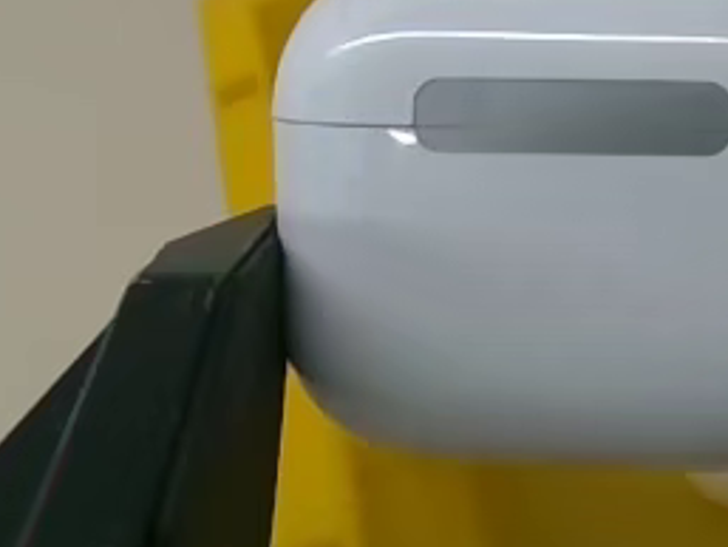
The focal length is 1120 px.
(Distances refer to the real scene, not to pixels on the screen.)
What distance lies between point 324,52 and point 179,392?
0.031 metres

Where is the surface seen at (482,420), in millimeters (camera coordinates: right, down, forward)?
(10, 12, 89)

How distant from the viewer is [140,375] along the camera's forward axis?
0.072 meters

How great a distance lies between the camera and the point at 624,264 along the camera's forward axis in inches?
3.34

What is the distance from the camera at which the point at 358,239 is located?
8.9 cm

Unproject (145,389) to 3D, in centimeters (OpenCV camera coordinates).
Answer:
(-1.3, 0.7, 7.0)

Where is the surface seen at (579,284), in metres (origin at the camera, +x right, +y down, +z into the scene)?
(0.017, 0.001, 0.086)

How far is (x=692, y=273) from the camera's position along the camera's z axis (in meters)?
0.084

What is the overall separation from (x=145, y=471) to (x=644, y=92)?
0.150ft

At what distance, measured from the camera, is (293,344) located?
96mm

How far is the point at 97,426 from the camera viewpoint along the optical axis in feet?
0.224

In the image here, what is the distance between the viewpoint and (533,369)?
0.087 metres

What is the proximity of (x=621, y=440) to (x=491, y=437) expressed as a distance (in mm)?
10

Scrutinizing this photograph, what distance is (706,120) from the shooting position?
0.272 feet

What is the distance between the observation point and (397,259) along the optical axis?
88 mm
